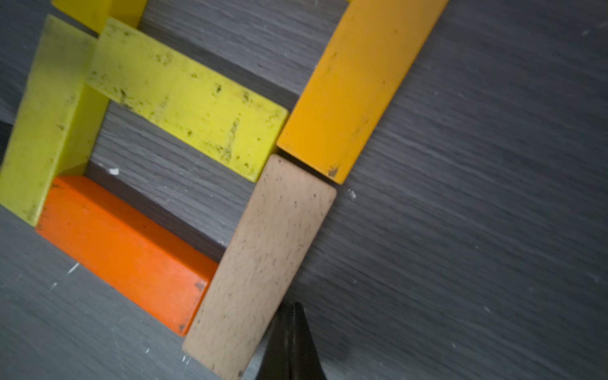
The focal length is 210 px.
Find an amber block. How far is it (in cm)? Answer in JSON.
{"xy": [348, 89], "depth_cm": 7.6}
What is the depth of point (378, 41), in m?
0.074
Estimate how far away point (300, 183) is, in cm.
8.1
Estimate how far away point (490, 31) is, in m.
0.080
